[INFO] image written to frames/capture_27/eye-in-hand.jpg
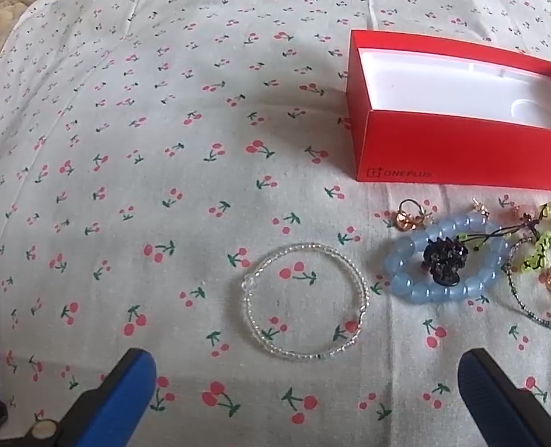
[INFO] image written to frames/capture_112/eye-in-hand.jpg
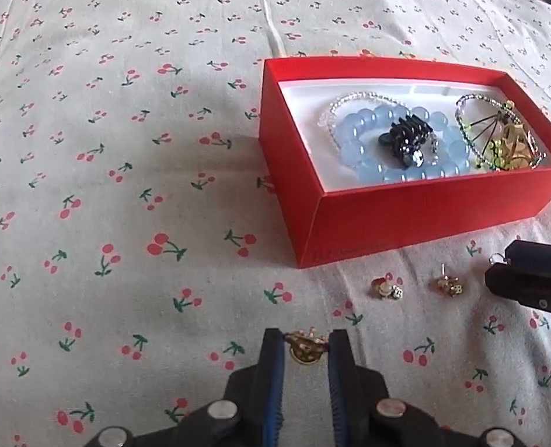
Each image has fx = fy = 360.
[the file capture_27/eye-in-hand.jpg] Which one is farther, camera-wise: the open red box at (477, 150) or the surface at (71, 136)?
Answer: The surface at (71, 136).
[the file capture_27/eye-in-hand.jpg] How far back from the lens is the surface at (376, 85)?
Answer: Approximately 0.212m.
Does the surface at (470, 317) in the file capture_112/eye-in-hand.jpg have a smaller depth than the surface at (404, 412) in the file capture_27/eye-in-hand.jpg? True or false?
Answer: False.
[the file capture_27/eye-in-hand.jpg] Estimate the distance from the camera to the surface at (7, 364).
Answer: Approximately 0.174m.
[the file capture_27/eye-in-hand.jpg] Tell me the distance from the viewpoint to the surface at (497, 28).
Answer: Approximately 0.307m.
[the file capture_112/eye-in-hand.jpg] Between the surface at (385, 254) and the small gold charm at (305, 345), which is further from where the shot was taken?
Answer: The surface at (385, 254).
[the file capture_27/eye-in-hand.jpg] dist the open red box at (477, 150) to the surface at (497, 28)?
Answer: Approximately 0.257m.
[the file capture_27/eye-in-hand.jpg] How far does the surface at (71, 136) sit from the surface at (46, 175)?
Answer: Approximately 0.042m.
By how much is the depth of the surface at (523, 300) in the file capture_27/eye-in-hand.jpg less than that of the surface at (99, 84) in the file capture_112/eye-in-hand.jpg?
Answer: 0.071m.
